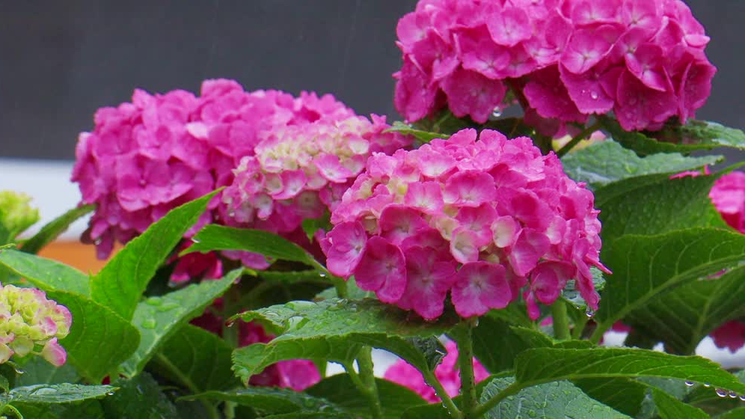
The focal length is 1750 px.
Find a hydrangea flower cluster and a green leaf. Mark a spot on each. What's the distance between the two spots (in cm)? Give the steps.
Hydrangea flower cluster: at (467, 227), depth ≈ 88.5 cm
Green leaf: at (330, 334), depth ≈ 89.2 cm
Difference across the image ≈ 8.7 cm
Depth difference = 89.2 - 88.5 = 0.7 cm
Total distance = √(difference across the image² + depth difference²) = √(8.7² + 0.7²) = 8.7 cm
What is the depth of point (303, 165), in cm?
116.0
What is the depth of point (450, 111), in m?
1.151
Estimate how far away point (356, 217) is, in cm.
91.1
